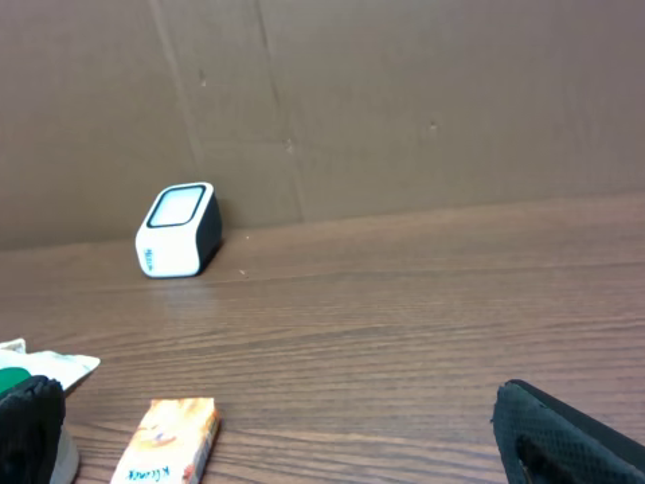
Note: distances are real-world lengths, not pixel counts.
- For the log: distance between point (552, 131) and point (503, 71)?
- 98 millimetres
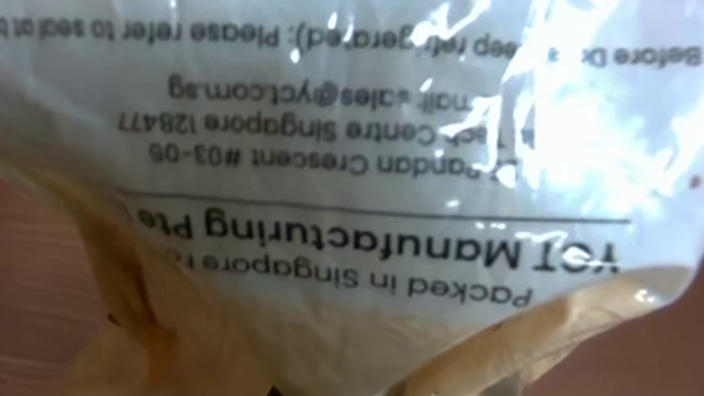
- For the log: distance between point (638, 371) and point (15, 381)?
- 615 millimetres
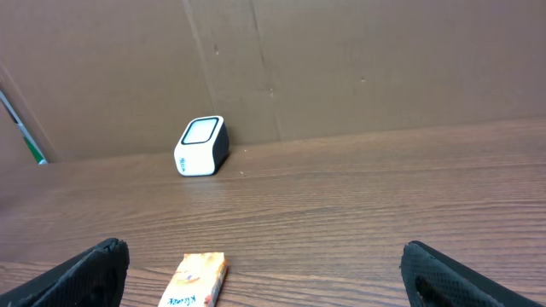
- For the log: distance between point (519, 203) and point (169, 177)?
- 594 millimetres
